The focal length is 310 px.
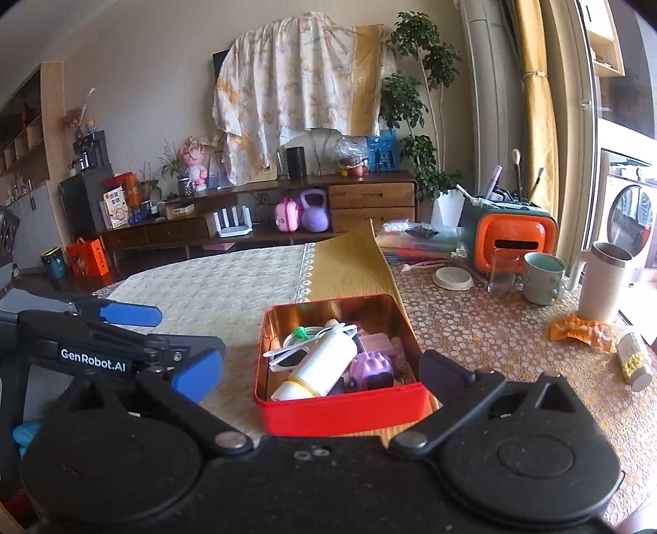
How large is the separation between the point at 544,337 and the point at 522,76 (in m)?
1.520

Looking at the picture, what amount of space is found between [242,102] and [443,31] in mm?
1384

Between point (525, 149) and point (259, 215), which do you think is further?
point (259, 215)

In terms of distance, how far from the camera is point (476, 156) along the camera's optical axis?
1.551 metres

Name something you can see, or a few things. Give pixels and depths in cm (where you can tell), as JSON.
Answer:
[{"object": "orange wrapper", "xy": [579, 329], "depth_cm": 34.7}, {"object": "small jar", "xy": [635, 360]}]

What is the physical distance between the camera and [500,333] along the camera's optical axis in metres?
0.413

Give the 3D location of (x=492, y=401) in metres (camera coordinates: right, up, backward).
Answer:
(0.047, -0.033, -0.070)

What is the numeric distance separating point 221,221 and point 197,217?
0.191 meters

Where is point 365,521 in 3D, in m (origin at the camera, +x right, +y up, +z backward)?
(0.007, -0.038, -0.037)

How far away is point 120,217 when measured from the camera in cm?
215.4

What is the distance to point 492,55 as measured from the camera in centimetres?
112.1

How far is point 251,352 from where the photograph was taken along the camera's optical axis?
440 millimetres

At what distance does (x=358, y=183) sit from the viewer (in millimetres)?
1707

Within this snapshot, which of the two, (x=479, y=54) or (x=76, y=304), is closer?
(x=76, y=304)

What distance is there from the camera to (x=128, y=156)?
2.126m

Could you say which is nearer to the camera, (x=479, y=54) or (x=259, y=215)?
(x=479, y=54)

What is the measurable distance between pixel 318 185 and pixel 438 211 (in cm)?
73.4

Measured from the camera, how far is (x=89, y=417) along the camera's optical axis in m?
0.051
